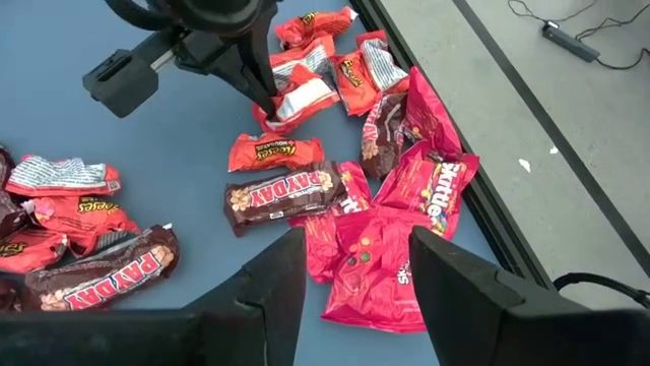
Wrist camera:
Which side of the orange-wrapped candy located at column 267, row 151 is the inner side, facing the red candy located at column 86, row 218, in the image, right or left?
Left.
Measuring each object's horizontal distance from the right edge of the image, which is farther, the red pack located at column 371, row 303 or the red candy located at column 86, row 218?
The red candy.
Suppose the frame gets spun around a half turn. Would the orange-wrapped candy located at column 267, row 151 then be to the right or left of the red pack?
Right.
